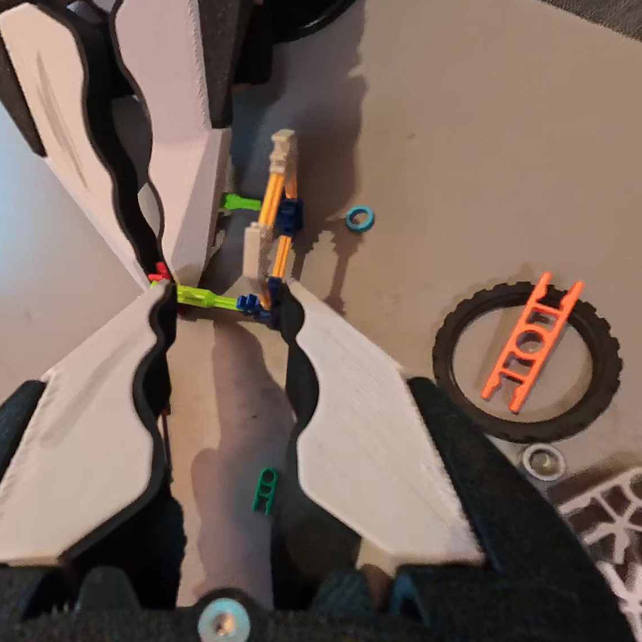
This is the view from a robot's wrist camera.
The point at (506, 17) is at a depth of 7.2 in.
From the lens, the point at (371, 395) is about 3.6 in away.
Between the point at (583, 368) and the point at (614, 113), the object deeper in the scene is the point at (614, 113).
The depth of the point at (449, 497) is 2.9 in.
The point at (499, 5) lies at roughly 7.3 in from the camera.
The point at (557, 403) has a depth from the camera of 5.5 in.
